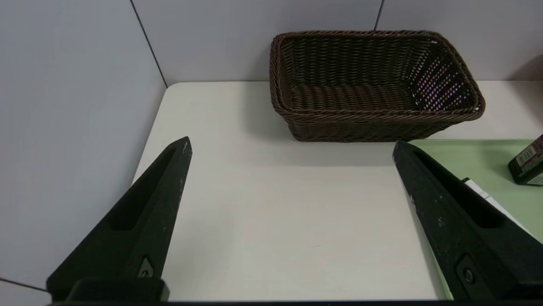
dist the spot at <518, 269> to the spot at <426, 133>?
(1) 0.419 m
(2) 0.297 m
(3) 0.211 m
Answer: 1
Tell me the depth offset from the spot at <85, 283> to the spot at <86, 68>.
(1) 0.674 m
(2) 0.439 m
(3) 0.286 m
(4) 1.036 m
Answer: 3
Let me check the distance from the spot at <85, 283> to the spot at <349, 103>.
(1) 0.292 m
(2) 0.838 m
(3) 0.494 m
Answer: 3
